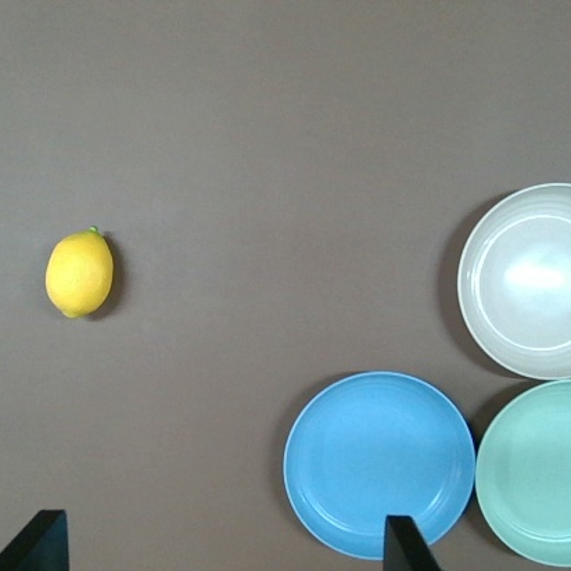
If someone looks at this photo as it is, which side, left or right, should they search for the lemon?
left
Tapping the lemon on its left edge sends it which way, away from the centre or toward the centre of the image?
toward the centre
